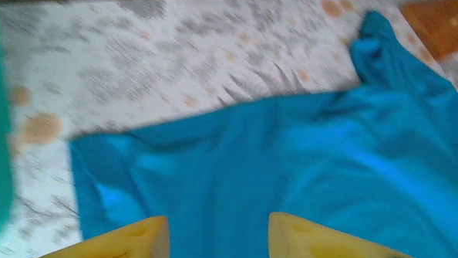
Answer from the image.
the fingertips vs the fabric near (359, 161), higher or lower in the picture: lower
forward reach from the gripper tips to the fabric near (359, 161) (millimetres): 244
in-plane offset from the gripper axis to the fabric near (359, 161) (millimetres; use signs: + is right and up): (+179, -137)
